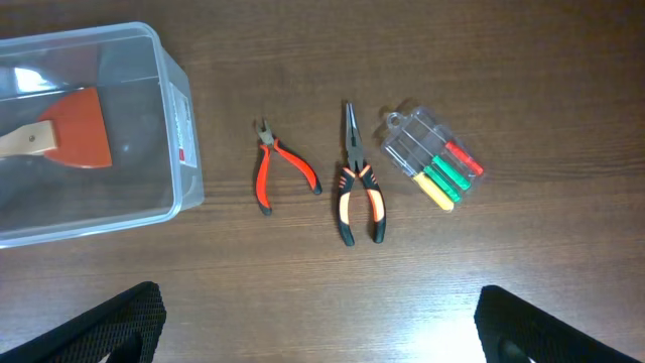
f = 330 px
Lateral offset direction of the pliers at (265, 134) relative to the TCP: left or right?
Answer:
left
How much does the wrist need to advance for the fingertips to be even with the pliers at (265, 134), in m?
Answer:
0.306
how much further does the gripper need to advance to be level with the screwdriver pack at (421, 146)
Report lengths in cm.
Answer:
30.4
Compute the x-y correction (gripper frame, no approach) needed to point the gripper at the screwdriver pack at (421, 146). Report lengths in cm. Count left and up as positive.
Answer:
-12.1, -5.5
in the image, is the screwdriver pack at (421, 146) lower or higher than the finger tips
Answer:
higher
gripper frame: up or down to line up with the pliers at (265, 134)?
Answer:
down
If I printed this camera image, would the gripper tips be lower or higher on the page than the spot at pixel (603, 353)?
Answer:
higher
